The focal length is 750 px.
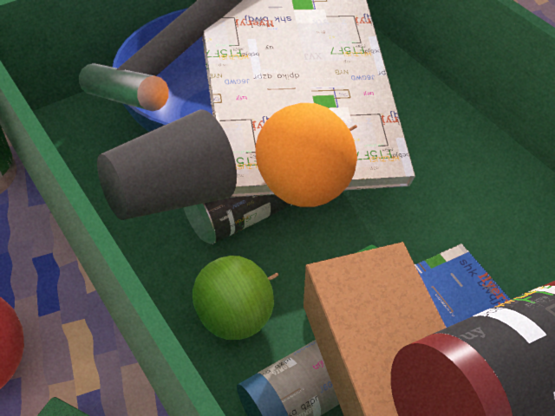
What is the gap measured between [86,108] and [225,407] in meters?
0.347

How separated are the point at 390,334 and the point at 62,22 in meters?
0.428

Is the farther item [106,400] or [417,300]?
[106,400]

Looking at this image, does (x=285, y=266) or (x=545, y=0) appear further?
(x=545, y=0)

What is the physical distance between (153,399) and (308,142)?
209mm

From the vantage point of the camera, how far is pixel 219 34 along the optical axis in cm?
63.2

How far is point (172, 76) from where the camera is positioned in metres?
0.729

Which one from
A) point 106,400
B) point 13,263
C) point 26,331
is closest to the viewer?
point 106,400

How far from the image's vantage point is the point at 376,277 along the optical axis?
18.47 inches

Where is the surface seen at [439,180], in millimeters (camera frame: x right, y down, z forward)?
(141, -24, 653)

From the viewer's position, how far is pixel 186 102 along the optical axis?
720mm

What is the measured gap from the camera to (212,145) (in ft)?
1.708

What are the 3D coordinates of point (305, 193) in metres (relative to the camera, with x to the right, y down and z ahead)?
(0.019, -0.010, 0.514)

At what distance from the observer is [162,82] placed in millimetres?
569

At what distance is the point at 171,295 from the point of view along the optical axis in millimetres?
577

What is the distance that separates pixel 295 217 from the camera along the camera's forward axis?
627 millimetres

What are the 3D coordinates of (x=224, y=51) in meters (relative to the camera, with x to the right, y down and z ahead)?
(-0.044, -0.130, 0.623)

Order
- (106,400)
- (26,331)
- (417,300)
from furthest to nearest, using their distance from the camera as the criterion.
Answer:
(26,331) > (106,400) > (417,300)

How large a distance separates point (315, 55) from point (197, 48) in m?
0.155

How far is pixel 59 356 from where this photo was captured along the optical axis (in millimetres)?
547

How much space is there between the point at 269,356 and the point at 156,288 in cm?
10.7

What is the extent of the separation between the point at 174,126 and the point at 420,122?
272 millimetres
